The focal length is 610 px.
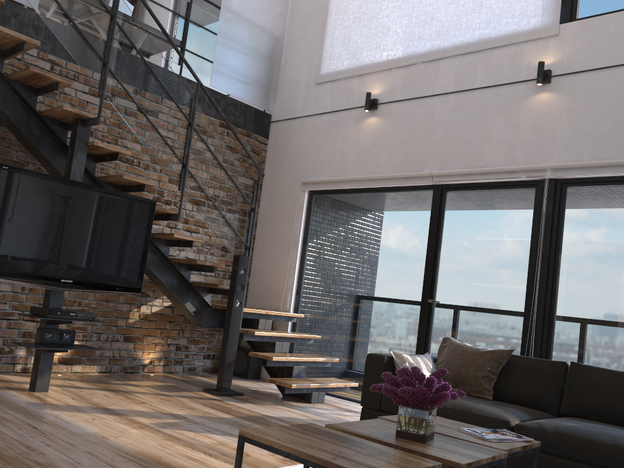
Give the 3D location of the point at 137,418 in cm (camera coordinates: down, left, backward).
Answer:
(118, 111, -389)

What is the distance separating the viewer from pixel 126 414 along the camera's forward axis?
3.95 meters

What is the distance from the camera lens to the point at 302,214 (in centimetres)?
646

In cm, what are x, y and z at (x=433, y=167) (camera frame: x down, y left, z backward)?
(-59, -109, -543)

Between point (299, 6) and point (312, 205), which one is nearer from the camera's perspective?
point (312, 205)

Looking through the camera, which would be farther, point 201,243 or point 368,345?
point 201,243

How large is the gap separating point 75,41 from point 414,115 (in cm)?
294

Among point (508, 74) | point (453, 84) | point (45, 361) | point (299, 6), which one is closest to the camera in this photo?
point (45, 361)

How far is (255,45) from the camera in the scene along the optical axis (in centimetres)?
678

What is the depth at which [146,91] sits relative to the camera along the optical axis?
477 cm

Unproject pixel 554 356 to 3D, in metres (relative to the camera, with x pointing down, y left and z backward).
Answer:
(0.92, -1.82, -4.52)

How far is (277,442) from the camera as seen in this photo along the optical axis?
2159 millimetres

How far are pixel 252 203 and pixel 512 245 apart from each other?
2.30 metres

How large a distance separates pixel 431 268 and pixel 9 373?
11.9 ft

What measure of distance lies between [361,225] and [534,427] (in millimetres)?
3016

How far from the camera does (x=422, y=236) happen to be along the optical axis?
215 inches

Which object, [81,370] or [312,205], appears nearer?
[81,370]

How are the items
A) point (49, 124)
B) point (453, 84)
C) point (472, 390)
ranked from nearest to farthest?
point (472, 390) < point (49, 124) < point (453, 84)

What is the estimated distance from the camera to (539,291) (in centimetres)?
463

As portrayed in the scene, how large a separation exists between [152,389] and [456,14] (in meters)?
4.22

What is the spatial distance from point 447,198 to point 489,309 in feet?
3.49

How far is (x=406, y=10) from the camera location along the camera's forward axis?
234 inches

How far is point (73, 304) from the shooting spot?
17.6ft
